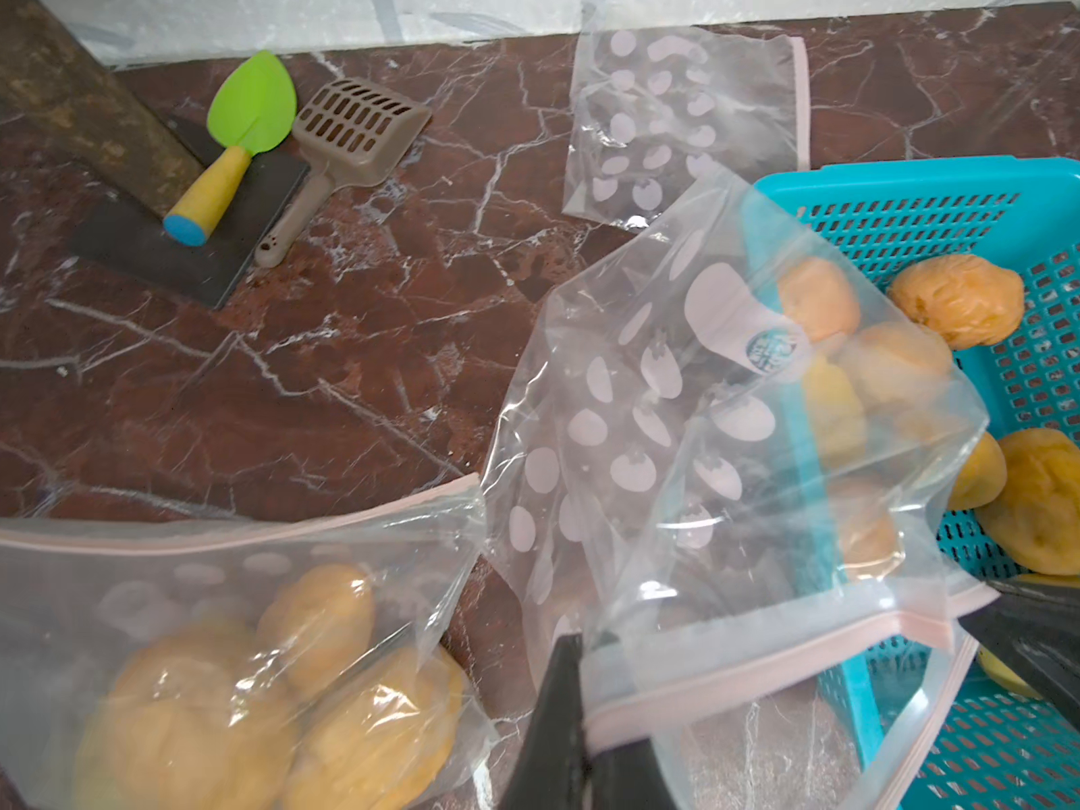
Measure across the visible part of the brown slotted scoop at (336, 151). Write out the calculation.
Actual size ≈ 18.3 cm
Opposite edges: (254, 258), (386, 89)
Size in the image = √((386 − 254)² + (258 − 89)²) = 214 px
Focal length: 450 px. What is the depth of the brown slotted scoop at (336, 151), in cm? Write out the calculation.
Depth = focal length × actual size ÷ size in the image = 450 × 18.3 ÷ 214 = 38.5 cm
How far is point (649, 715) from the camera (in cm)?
7.1
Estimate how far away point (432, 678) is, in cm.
23.3
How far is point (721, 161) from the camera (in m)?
0.396
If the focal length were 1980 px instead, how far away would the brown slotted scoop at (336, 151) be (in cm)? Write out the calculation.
Depth = focal length × actual size ÷ size in the image = 1980 × 18.3 ÷ 214 = 169.3 cm
